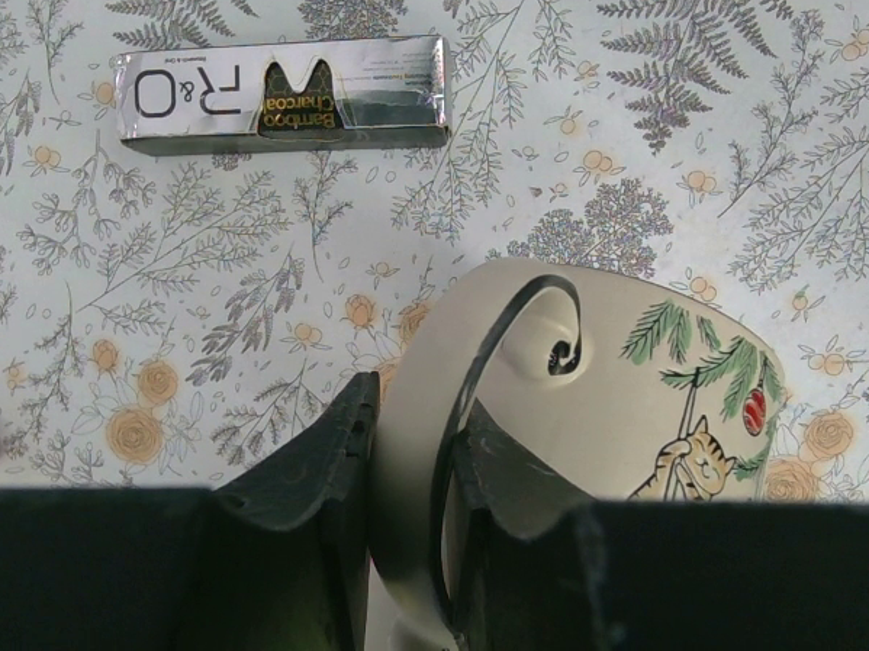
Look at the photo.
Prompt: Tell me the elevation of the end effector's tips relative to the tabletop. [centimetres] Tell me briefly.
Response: The tips are 23.4 centimeters up.

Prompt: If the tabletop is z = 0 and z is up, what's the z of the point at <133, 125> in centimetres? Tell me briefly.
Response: Its height is 4.3 centimeters.

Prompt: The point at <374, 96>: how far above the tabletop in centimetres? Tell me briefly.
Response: Its height is 4.3 centimeters.

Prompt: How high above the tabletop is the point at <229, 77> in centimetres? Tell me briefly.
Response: It's 4.3 centimeters up.

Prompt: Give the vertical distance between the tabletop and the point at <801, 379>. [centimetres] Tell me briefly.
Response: It's 0.0 centimeters up.

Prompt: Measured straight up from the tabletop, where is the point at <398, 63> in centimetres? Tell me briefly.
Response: Its height is 4.2 centimeters.

